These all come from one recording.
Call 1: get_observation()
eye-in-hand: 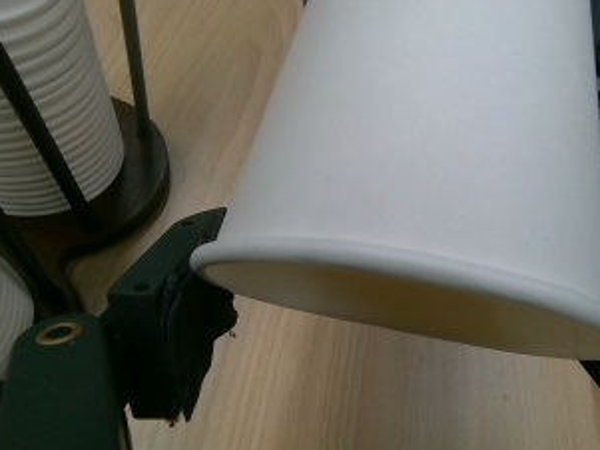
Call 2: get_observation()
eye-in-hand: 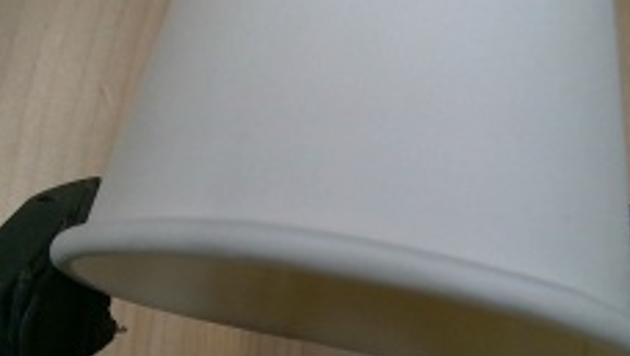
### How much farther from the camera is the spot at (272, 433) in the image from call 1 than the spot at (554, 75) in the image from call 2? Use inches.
4.8 inches.

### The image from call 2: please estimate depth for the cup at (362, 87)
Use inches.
~2.2 inches.

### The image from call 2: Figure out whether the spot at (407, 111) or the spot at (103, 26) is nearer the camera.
The spot at (407, 111).

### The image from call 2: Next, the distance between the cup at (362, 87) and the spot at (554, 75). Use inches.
~0.8 inches.

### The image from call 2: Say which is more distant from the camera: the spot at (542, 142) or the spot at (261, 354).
The spot at (261, 354).

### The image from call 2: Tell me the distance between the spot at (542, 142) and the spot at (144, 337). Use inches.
~5.4 inches.

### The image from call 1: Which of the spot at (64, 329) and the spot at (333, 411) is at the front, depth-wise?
The spot at (64, 329).

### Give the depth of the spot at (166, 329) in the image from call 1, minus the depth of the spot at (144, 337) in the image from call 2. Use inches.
-3.8 inches.

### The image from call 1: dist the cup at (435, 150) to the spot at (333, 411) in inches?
~6.6 inches.

